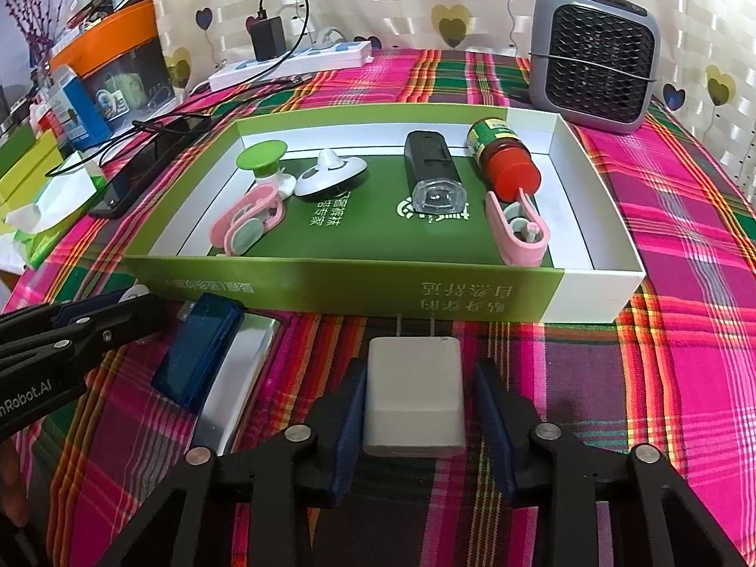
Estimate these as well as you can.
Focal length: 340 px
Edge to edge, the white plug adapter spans 3.1 cm.
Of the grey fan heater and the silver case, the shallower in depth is the silver case.
